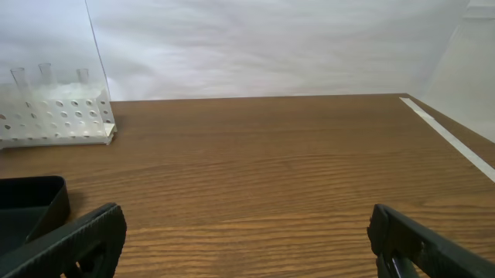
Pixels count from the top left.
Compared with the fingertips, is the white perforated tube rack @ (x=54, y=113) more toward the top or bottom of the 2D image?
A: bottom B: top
B
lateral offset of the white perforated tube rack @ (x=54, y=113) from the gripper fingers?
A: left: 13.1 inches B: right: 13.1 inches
A
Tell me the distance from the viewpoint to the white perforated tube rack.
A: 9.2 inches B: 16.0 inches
B
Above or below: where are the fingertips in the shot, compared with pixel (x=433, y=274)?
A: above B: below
A
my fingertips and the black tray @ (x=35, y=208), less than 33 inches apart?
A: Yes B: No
A
